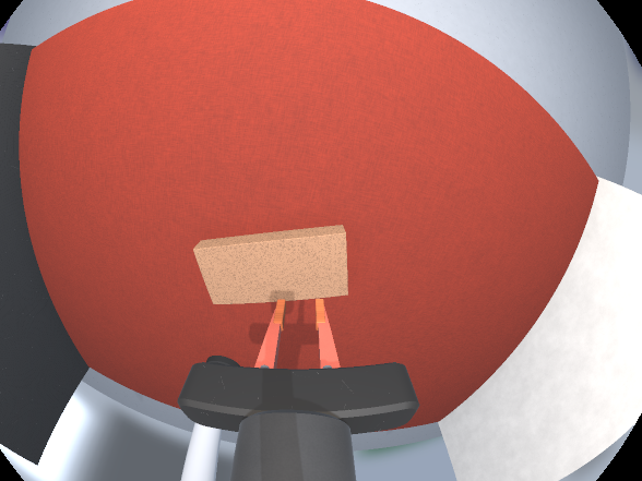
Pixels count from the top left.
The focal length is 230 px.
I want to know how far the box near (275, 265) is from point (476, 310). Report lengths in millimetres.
469 mm
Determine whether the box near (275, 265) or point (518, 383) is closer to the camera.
The box near (275, 265)
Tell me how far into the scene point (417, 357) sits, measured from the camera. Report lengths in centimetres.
49.9 cm
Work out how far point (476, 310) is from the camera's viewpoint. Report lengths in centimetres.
44.9 cm
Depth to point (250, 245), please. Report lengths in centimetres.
31.0 cm
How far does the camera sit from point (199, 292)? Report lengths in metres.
0.379 m
